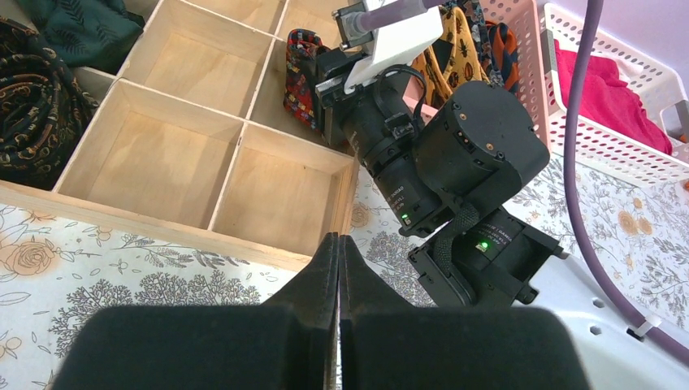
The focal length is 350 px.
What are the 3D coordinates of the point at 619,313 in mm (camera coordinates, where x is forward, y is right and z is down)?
(203, 161, 67)

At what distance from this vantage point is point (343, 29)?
0.705 ft

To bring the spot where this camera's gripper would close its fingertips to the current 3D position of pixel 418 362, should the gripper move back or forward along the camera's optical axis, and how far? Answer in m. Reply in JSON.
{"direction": "back", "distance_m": 0.118}

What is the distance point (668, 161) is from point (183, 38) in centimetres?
66.5

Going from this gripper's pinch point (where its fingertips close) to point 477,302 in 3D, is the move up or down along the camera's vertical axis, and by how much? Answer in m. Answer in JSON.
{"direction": "down", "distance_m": 0.051}

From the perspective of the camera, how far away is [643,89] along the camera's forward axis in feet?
1.991

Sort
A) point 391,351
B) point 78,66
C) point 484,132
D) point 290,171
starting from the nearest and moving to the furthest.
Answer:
point 391,351 → point 484,132 → point 78,66 → point 290,171

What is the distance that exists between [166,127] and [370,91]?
0.664 feet

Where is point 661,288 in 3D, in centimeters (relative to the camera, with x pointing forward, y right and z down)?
(51.0, 46.6, 13.2)

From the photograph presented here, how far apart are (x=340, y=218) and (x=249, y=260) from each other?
92mm

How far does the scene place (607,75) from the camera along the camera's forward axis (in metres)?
0.565

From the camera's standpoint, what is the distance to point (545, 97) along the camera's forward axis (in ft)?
1.426

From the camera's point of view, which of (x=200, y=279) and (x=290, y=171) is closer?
(x=200, y=279)

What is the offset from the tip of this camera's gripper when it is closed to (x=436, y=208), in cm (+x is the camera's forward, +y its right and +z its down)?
(9.7, 6.6, -1.2)

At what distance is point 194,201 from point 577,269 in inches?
12.15

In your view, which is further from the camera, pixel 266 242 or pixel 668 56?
pixel 668 56

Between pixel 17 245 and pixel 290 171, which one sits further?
pixel 290 171

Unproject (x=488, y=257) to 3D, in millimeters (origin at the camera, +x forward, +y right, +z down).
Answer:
(230, 94, 39)

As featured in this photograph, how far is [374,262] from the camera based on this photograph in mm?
366

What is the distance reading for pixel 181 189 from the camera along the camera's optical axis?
0.321 metres

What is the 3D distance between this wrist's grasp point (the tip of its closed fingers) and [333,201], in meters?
0.217

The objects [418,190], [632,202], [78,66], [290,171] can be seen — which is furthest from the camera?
[632,202]

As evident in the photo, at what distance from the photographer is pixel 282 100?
391 millimetres

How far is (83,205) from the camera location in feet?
0.838

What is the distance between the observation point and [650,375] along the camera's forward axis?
182 millimetres

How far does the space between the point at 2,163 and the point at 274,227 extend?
0.653 feet

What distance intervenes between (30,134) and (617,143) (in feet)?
2.145
